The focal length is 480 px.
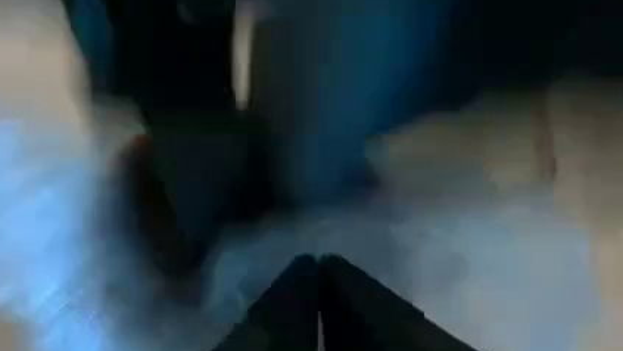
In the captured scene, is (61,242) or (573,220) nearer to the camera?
(61,242)

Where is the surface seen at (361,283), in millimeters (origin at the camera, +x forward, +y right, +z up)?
(88, 9, -20)

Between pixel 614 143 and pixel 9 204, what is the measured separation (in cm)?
37.2

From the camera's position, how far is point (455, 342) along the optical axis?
6.7cm

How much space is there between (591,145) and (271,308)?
0.324 meters

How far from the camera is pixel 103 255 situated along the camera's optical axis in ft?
0.704

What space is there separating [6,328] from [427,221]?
213 mm

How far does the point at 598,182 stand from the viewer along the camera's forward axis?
1.040ft

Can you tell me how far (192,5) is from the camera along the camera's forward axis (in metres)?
0.090

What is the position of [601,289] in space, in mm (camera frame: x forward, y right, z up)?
(277, 162, -64)

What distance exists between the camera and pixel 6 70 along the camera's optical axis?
24.9cm

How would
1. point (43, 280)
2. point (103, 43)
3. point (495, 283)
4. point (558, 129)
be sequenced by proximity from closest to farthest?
1. point (103, 43)
2. point (43, 280)
3. point (495, 283)
4. point (558, 129)

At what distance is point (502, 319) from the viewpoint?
25.2cm

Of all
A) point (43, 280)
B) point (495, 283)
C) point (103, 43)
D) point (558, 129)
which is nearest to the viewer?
point (103, 43)

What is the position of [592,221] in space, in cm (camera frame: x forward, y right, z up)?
(30.0, 17.0, -2.8)

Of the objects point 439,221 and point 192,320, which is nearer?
point 192,320

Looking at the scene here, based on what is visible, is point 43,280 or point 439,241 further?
point 439,241

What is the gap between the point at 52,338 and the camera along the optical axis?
19.2 cm

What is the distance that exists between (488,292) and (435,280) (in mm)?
30

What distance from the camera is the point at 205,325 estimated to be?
21.2 cm

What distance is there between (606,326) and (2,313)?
30.1 cm

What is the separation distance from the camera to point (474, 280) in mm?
259

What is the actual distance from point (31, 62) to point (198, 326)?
0.174m
